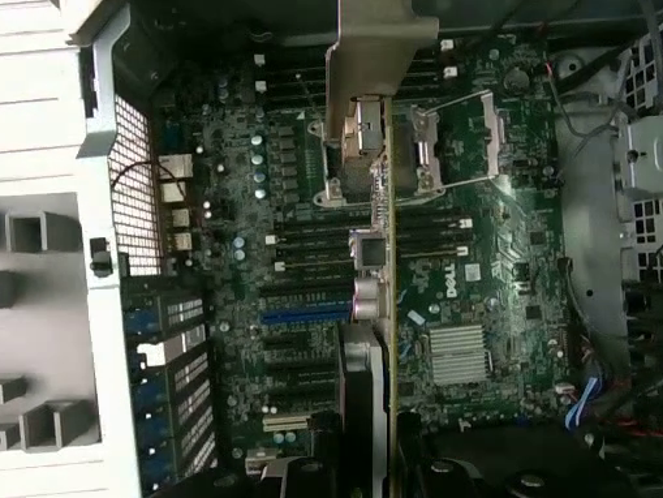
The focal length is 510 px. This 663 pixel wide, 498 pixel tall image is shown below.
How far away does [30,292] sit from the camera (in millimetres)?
419

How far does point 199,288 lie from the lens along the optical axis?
1.285ft

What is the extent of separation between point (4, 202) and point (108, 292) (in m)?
0.239

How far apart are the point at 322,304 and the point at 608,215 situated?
24.8 centimetres

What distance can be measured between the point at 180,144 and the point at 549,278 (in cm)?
30.8

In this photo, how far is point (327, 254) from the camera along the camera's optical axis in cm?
40.2

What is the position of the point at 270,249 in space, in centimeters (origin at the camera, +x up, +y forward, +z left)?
(-0.1, 38.8, 4.6)

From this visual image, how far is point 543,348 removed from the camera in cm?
40.3

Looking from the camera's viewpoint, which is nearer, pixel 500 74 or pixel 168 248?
pixel 168 248

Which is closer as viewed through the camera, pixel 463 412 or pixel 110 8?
pixel 110 8

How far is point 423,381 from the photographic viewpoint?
1.318 ft

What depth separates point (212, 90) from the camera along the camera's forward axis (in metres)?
0.408

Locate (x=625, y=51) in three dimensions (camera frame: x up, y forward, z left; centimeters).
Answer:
(15.9, 41.4, -23.7)

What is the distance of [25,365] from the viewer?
0.417m

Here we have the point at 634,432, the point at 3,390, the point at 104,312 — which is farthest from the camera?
the point at 3,390

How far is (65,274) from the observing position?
420 mm

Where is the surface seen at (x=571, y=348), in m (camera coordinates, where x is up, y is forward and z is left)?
(-0.080, 0.403, -0.192)

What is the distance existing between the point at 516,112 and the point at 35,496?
0.506m

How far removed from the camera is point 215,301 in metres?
0.404

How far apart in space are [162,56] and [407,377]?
0.290 metres

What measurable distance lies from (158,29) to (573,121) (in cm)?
32.4

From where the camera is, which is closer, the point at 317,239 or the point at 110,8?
the point at 110,8

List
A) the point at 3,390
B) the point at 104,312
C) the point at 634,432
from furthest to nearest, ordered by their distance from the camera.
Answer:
1. the point at 3,390
2. the point at 634,432
3. the point at 104,312
